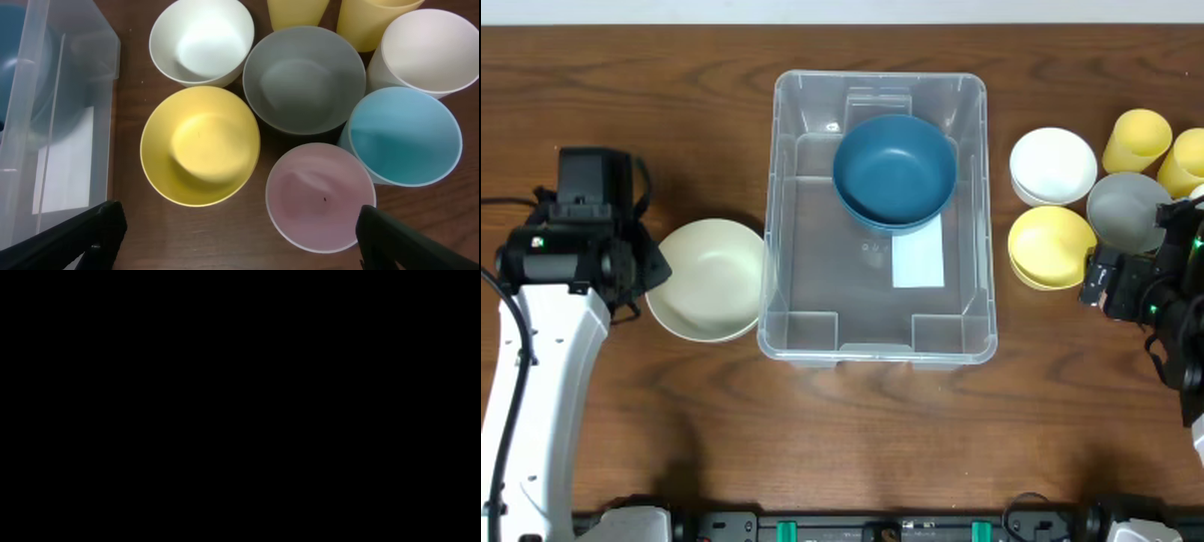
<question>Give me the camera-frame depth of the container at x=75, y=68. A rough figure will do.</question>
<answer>~237 mm</answer>
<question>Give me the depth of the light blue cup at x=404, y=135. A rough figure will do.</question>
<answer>~225 mm</answer>
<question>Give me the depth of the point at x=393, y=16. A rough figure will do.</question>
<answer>~215 mm</answer>
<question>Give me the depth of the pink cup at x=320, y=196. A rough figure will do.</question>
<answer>~246 mm</answer>
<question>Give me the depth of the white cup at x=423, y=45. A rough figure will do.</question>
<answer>~228 mm</answer>
